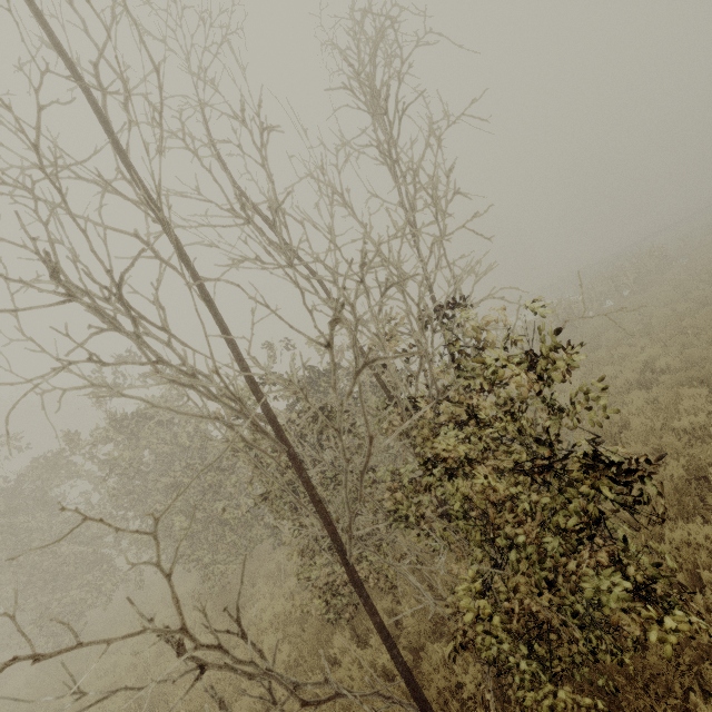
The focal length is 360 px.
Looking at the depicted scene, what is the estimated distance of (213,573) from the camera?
9.00 m

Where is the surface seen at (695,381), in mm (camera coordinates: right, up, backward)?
(7313, -539, -7660)

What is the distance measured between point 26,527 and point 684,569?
15635 mm

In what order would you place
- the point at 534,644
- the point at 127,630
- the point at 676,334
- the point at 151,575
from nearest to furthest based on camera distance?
the point at 534,644, the point at 127,630, the point at 676,334, the point at 151,575

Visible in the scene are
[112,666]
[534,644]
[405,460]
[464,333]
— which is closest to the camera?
[464,333]

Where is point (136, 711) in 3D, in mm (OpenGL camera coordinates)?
(-4335, -7012, -7023)

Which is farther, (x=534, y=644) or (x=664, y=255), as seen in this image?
(x=664, y=255)

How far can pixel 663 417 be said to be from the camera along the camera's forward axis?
7.14m

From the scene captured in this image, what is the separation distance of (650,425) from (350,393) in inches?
285

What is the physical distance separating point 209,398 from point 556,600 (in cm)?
327

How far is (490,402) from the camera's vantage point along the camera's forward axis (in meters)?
3.33

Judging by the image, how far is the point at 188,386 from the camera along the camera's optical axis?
363 centimetres

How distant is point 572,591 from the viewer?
225 centimetres

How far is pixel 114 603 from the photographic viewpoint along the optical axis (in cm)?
1288

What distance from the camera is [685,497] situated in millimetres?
5039

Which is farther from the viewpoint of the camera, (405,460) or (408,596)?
(408,596)

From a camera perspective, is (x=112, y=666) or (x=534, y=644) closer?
(x=534, y=644)

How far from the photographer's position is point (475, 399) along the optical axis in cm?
338

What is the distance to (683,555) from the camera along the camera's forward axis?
170 inches
